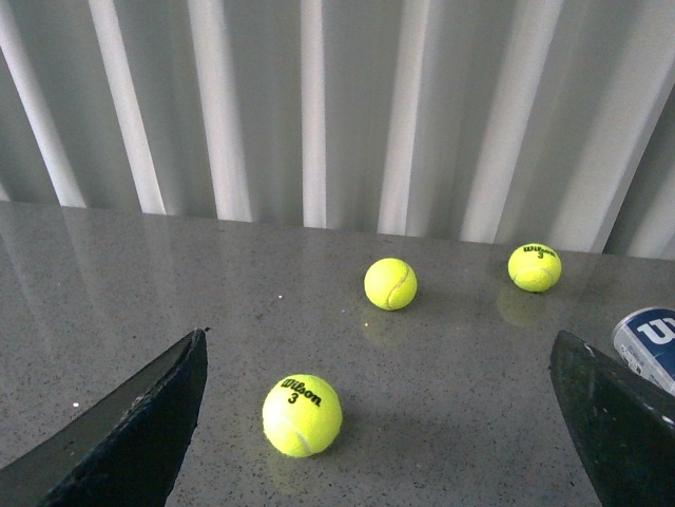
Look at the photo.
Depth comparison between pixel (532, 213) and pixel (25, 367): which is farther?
pixel (532, 213)
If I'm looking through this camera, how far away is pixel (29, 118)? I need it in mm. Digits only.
705
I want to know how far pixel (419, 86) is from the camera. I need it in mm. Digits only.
591
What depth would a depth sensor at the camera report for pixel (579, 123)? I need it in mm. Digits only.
616
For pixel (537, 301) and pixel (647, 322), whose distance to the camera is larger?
pixel (537, 301)
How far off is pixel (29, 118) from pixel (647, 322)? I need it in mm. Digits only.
915
